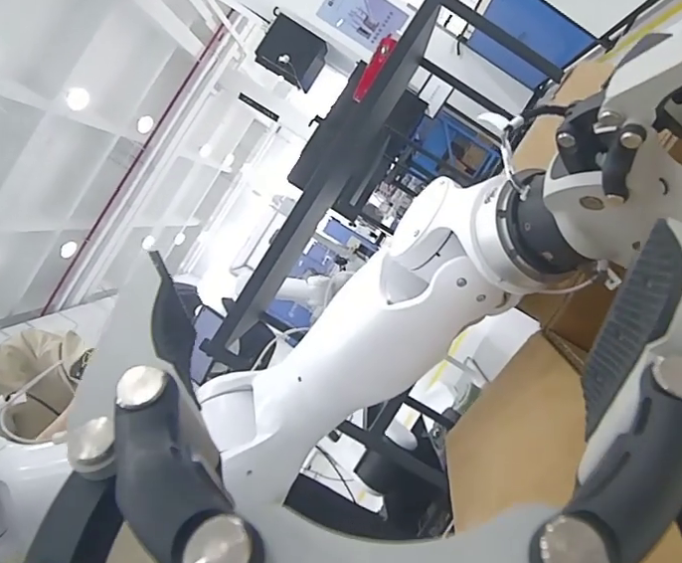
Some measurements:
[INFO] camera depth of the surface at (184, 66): 562 centimetres.
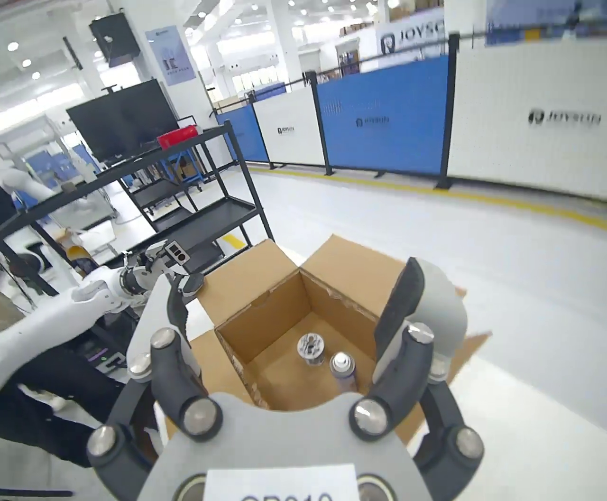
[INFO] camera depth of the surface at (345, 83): 221 centimetres.
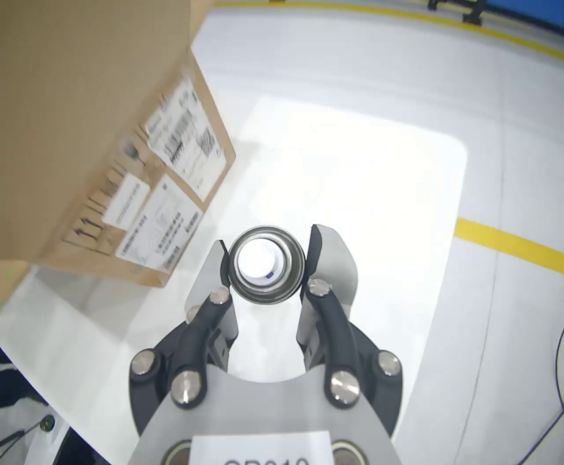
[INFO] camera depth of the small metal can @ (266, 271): 10 centimetres.
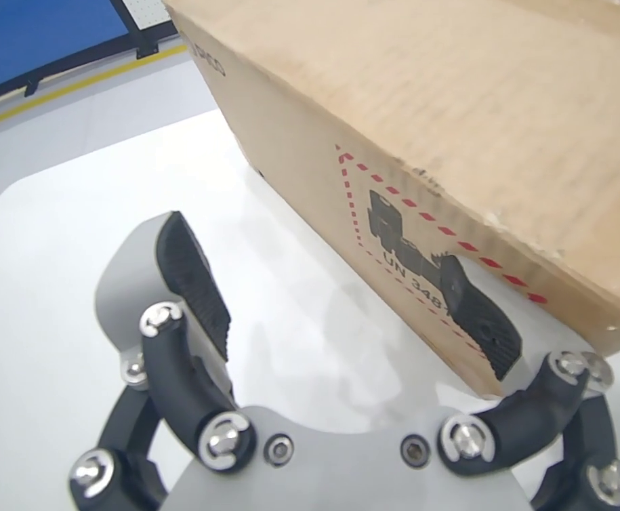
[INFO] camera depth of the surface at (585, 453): 6 centimetres.
